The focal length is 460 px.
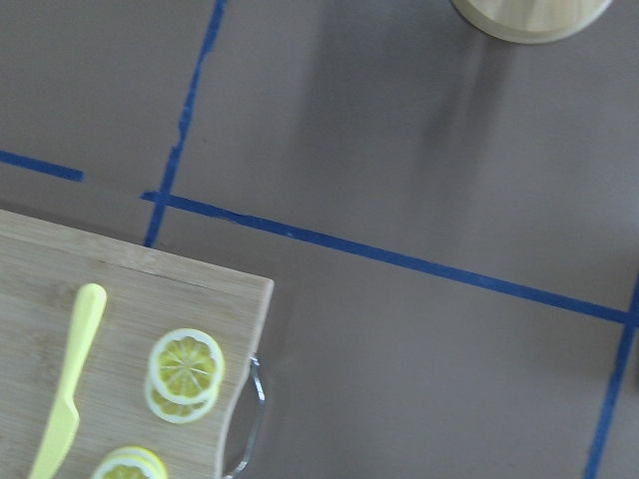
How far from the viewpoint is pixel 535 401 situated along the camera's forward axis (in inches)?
14.71

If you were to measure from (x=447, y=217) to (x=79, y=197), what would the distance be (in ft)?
1.02

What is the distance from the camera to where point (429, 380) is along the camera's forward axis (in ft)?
1.24

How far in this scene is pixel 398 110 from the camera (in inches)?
15.21

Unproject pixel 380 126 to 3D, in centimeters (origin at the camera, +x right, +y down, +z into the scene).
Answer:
(5.0, -9.4, 38.6)

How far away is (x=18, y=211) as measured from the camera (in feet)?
1.30

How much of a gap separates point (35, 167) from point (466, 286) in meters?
0.38

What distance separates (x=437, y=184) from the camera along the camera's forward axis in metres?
0.38

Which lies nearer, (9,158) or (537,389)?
(537,389)

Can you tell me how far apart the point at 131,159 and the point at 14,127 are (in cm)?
10.8

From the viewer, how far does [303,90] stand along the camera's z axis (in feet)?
1.28

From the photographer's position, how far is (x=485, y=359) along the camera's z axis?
376mm

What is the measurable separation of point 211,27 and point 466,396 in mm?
376

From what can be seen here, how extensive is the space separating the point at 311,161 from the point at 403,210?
8.8 centimetres

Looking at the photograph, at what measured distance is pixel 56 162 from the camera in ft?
1.30

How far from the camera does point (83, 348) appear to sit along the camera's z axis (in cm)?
36.7

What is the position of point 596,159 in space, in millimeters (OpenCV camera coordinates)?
(226, -65, 378)

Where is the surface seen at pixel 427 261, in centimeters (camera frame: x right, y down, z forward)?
(8.8, 2.0, 38.1)

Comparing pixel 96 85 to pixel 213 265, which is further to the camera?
pixel 96 85

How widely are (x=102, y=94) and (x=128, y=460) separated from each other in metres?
0.30
